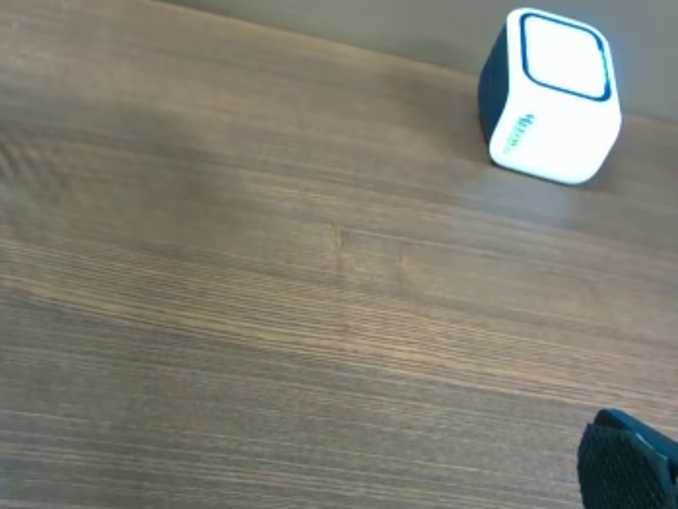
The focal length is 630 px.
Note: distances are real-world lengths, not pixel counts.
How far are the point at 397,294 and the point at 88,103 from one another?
0.783 ft

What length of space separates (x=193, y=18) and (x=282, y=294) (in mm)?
329

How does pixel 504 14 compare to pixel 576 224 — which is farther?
pixel 504 14

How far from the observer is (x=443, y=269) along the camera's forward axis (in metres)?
0.392

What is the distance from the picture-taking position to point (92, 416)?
24.9 cm

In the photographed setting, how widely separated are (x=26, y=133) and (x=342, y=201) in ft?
0.664

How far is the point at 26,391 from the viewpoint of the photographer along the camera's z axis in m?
0.246

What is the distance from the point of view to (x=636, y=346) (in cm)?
39.4

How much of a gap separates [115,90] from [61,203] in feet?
0.426

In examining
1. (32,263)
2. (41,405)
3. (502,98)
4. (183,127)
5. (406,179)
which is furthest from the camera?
(502,98)

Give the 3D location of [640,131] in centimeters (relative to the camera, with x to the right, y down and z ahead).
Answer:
(28.7, -12.0, 64.1)

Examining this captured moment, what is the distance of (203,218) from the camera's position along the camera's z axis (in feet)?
1.169

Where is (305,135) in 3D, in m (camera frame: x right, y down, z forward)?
(-0.025, -0.087, 0.456)

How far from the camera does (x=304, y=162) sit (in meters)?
0.430

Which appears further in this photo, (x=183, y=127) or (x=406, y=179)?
(x=406, y=179)

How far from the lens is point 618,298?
42.5cm

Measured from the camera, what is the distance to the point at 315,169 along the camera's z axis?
0.428 metres

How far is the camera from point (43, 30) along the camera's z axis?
0.456m

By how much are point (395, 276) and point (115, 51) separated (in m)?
0.282

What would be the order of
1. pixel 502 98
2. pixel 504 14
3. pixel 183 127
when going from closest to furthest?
pixel 183 127 < pixel 502 98 < pixel 504 14

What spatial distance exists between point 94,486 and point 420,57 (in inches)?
19.84

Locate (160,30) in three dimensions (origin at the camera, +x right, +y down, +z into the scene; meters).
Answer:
(-0.151, -0.190, 0.511)

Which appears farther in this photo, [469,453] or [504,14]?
[504,14]
